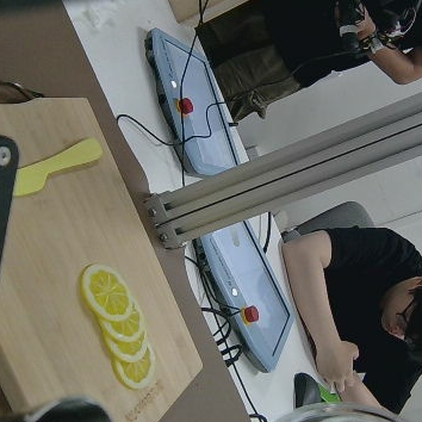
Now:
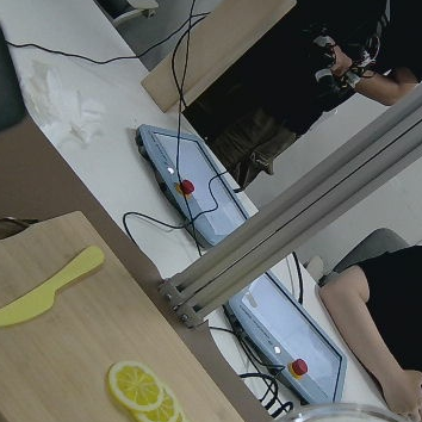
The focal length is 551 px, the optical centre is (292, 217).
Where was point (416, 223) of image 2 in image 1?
[385, 205]
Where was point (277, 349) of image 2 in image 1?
[234, 291]
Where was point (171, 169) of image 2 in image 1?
[174, 83]
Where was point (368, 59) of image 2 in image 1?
[399, 31]
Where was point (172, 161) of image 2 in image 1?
[177, 75]
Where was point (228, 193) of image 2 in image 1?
[222, 125]
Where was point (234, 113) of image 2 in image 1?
[244, 45]
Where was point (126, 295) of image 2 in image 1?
[115, 198]
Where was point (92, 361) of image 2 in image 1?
[69, 256]
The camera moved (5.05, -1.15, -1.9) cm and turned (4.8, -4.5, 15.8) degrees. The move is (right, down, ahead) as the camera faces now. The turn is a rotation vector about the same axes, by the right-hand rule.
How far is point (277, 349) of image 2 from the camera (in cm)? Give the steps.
Match in image 1: (234, 291)
Lens distortion: small
With the camera's turn undone = (234, 291) rotated by (-4.8, 4.5, -15.8) degrees = (305, 345)
Shift in x = 305 - 277 = 28 px
Pixels from centre = 305 - 292 = 13 px
Depth = (focal length · move right - pixels from centre · move ahead) / shift = (551 · 5.05 - 13 · (-1.9)) / 28 = (2782.55 - (-24.7)) / 28 = 2807.25 / 28 = 100.3 cm
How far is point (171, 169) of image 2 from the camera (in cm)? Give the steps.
Match in image 1: (174, 83)
Lens distortion: small
With the camera's turn undone = (174, 83) rotated by (-4.8, 4.5, -15.8) degrees = (195, 162)
Shift in x = 195 - 171 = 24 px
Pixels from centre = 195 - 292 = -97 px
Depth = (focal length · move right - pixels from centre · move ahead) / shift = (551 · 5.05 - (-97) · (-1.9)) / 24 = (2782.55 - 184.3) / 24 = 2598.25 / 24 = 108.3 cm
